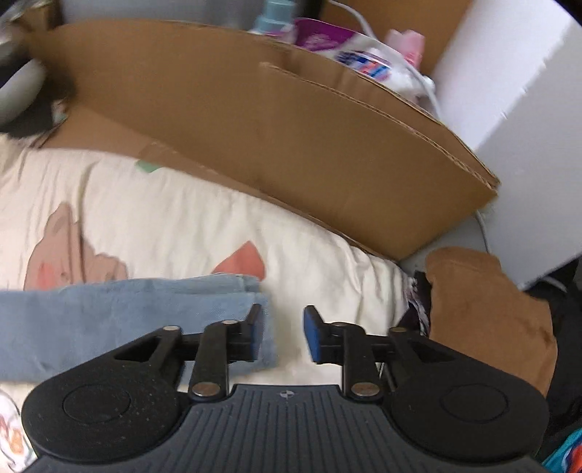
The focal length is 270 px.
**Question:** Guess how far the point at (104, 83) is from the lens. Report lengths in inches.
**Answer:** 13.7 inches.

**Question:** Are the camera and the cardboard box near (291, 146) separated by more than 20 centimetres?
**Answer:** Yep.

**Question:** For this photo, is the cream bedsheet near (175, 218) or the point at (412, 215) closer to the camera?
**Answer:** The point at (412, 215).

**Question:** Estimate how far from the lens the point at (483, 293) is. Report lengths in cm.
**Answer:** 22.8 centimetres.

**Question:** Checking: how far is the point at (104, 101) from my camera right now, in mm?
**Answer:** 389 millimetres.

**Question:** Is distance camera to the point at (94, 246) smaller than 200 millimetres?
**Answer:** Nope.

